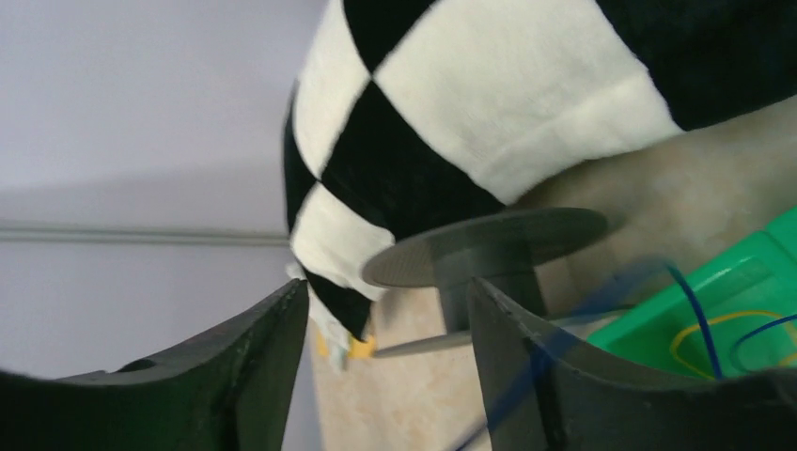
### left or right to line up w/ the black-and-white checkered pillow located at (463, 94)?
right

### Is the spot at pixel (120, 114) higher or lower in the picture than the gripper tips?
higher

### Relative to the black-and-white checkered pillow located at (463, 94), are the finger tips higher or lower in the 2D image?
lower

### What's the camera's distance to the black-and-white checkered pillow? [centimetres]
approx. 28.2 cm

